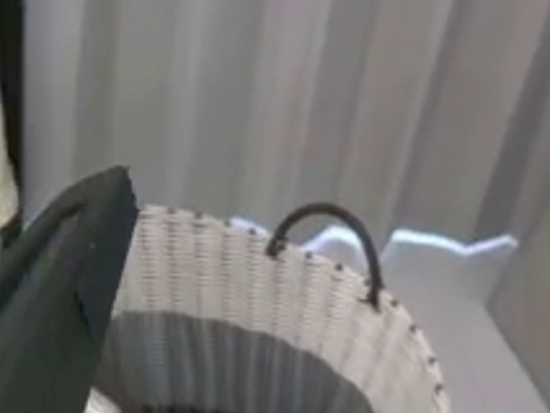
How do the spot at pixel (424, 409) and the spot at pixel (360, 148) compare, which is closer to the camera? Answer: the spot at pixel (424, 409)
Estimate how far from the lens the spot at pixel (453, 218) is. Answer: about 1.81 m
0.6 m: is the spot at pixel (548, 9) farther than that from the camera? (yes/no) Answer: yes
